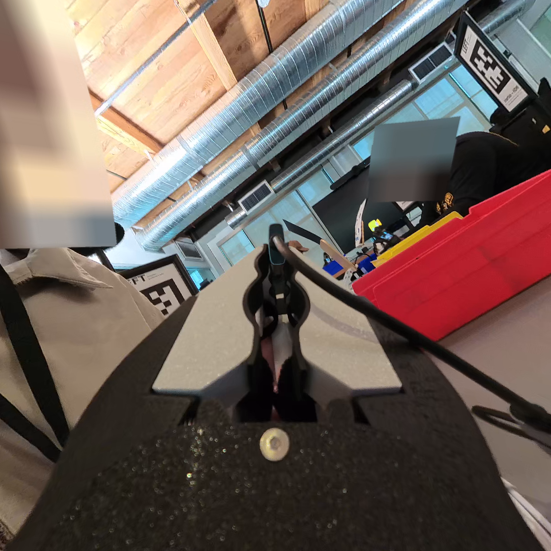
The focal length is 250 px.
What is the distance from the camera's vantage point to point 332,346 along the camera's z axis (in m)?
0.075

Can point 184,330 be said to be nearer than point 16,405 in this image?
Yes

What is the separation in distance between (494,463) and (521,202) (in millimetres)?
370

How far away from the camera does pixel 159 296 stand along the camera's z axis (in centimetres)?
70.8

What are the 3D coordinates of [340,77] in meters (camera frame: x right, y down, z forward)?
(0.841, -2.560, 3.171)

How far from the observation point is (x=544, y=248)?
29.3cm

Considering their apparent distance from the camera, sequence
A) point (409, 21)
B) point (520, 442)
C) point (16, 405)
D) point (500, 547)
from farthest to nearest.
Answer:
point (409, 21), point (16, 405), point (520, 442), point (500, 547)

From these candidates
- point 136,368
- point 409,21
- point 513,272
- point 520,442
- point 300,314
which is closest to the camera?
point 136,368

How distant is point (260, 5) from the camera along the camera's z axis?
2.281m

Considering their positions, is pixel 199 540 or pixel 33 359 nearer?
pixel 199 540

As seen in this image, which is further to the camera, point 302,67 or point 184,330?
point 302,67

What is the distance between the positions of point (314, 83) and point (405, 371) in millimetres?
4572

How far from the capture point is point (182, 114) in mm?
3082

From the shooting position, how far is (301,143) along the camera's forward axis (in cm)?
488.1

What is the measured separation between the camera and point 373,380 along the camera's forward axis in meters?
0.065

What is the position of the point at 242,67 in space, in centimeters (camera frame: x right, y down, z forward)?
(-39.8, -251.2, 297.9)

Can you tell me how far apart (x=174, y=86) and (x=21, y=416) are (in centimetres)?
348.1

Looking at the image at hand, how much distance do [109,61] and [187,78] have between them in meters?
0.765

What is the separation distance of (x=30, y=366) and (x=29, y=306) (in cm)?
7.0

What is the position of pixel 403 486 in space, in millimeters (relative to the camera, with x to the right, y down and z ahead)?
(23, 38, 44)

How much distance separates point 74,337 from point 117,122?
3.126 m

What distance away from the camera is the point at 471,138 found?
1014 millimetres

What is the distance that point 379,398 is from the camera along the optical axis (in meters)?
0.062
